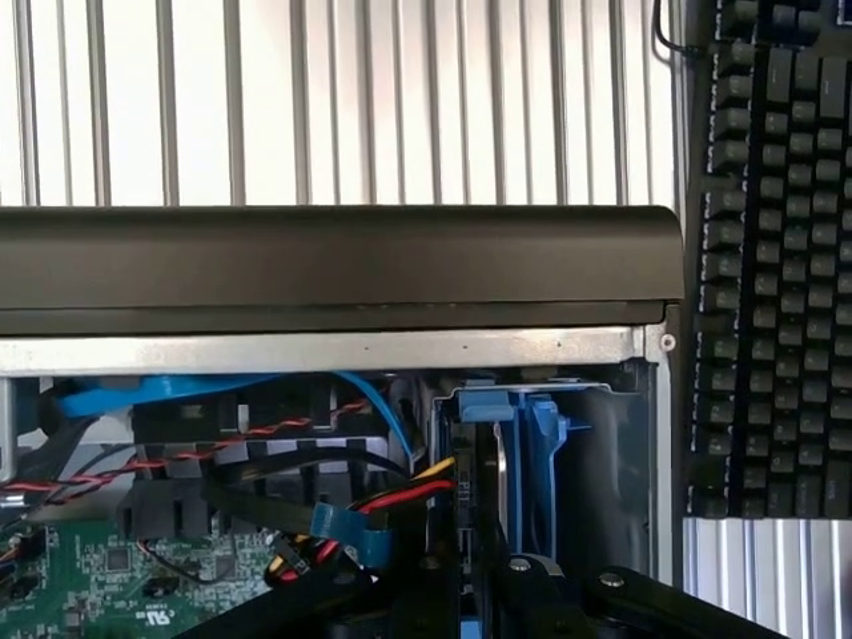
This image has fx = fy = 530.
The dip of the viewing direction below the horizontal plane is 85°.
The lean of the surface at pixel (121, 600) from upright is 89°.
